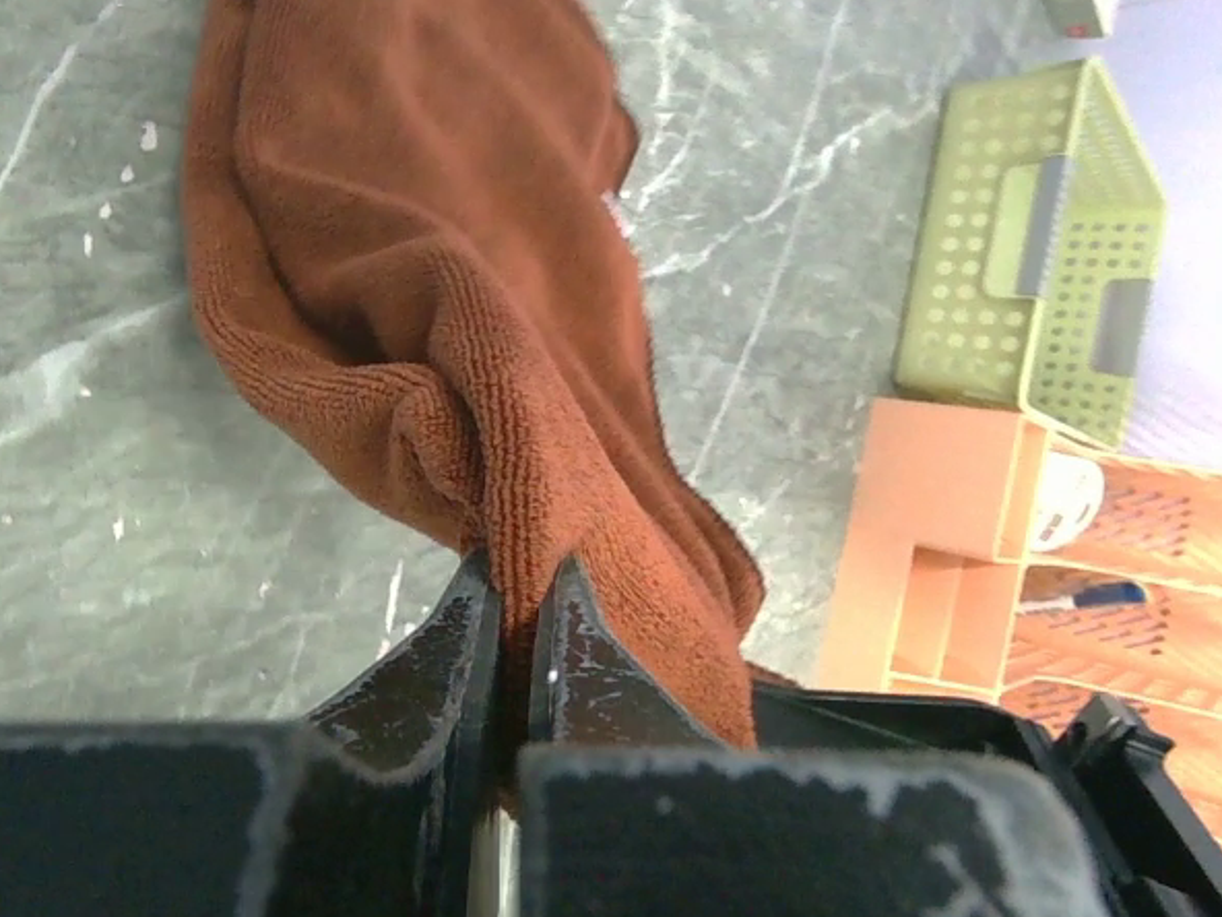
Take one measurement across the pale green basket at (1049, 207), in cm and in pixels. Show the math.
True size ≈ 19.6 cm
Opposite edges: (1009, 406), (1073, 63)
Apparent size = √((1073 - 1009)² + (406 - 63)²) = 349 px
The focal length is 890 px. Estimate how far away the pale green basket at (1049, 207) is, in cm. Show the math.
Distance = focal length · true size / apparent size = 890 · 19.6 / 349 = 50.0 cm
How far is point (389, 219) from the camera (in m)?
0.207
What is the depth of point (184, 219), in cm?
22.3
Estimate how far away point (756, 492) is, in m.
0.459
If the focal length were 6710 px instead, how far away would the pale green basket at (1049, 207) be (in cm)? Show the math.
Distance = focal length · true size / apparent size = 6710 · 19.6 / 349 = 376.8 cm
